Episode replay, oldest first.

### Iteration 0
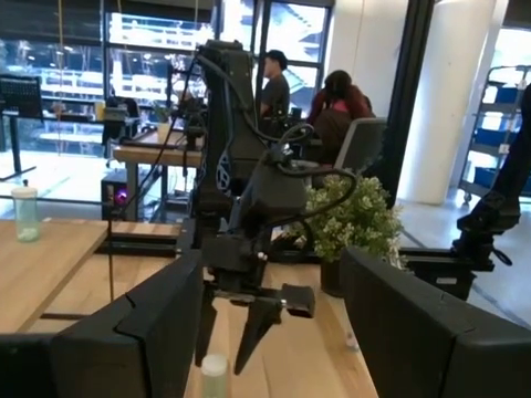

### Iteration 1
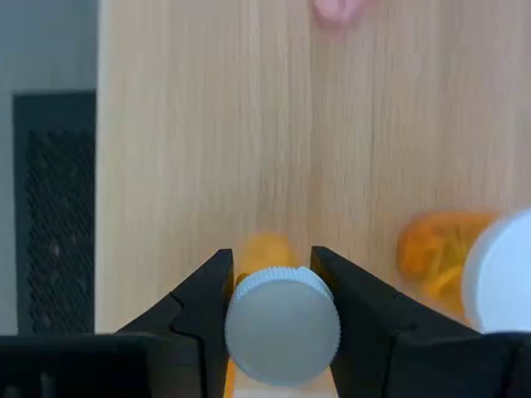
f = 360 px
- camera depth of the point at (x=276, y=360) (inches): 2.9
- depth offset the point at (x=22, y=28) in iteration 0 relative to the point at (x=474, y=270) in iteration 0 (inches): 105.8
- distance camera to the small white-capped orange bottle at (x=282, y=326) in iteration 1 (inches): 3.0
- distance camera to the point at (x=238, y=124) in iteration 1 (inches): 6.3
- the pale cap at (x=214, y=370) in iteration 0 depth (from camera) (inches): 14.4
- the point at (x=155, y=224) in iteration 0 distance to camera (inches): 35.1
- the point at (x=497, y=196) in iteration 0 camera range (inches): 31.8
